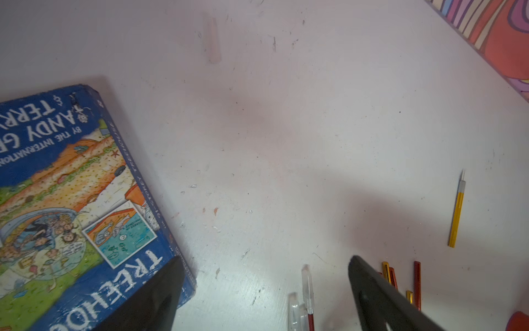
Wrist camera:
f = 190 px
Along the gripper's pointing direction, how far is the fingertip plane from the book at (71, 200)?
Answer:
around 5.2 cm
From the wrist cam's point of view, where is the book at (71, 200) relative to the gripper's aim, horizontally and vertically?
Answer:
left by 14.8 cm / up by 0.0 cm
